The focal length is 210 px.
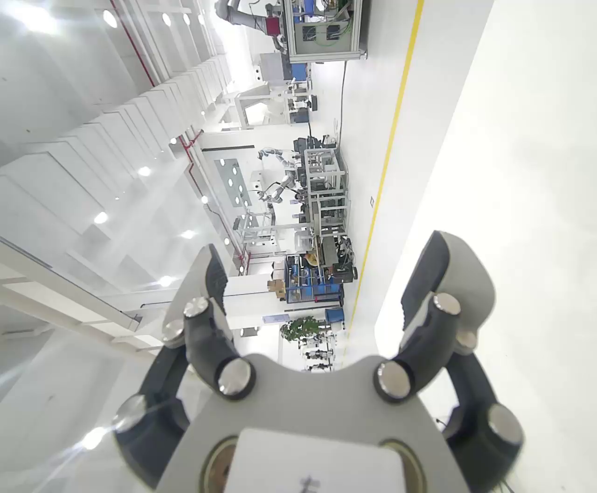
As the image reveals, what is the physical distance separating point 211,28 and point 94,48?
3.258 meters

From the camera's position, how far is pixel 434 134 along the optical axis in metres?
1.432

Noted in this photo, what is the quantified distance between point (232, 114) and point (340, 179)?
453.8cm

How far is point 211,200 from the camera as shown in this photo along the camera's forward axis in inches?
251.04

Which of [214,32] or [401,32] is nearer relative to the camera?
[401,32]

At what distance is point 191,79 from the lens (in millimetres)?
4802

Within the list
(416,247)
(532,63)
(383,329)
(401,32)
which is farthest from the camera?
(401,32)

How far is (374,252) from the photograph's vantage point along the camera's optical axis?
3010 millimetres

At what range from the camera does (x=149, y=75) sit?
470.0 centimetres

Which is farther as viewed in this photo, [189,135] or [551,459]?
[189,135]

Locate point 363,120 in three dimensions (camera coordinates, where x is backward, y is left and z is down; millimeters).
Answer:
(-2881, -652, -1540)

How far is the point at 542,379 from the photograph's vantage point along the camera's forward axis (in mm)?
210

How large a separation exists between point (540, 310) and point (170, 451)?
1.002 ft

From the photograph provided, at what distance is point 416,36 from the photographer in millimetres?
1542

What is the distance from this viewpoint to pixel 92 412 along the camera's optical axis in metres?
3.736

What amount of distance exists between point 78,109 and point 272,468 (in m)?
5.607

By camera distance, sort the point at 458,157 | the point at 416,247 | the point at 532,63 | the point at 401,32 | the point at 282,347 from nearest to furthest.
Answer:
the point at 532,63
the point at 458,157
the point at 416,247
the point at 401,32
the point at 282,347

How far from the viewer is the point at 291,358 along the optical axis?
21.965 feet

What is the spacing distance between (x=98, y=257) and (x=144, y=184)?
168.9 centimetres

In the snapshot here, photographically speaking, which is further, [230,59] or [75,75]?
[230,59]

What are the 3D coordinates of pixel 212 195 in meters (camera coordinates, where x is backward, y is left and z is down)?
(-6.249, 3.137, -1.071)

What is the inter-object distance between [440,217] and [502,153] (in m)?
0.135

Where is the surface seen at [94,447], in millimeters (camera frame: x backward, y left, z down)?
(-3565, 3879, 3791)
